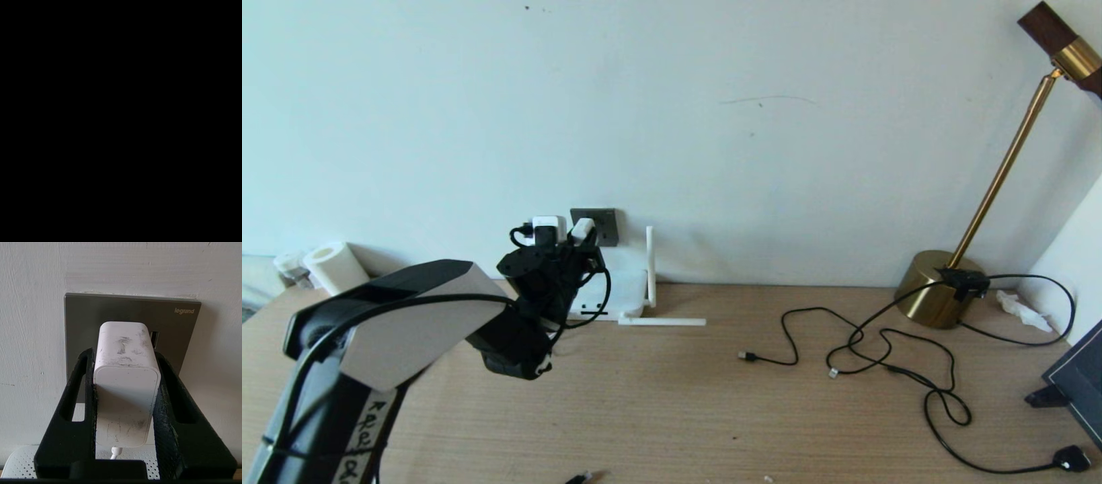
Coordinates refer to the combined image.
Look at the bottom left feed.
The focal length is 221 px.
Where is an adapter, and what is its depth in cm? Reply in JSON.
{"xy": [125, 383], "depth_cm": 10.0}
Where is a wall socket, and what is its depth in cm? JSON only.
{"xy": [176, 325], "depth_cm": 14.8}
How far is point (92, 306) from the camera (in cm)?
14.0
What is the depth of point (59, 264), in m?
0.14
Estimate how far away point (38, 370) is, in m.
0.17
